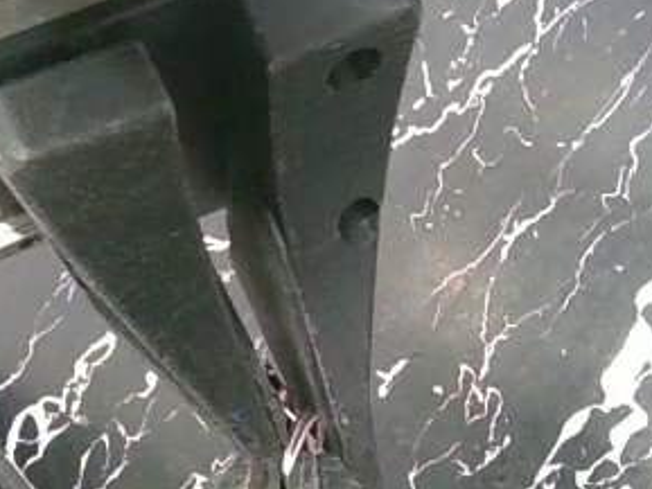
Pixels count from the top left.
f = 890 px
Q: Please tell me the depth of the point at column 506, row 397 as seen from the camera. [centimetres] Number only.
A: 29.4
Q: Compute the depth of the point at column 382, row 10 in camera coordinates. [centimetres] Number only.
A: 11.5
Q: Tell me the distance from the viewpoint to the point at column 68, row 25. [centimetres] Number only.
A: 10.7
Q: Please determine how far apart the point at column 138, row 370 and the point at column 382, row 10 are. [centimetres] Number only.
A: 28.5
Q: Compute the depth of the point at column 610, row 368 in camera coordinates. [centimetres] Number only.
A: 28.3
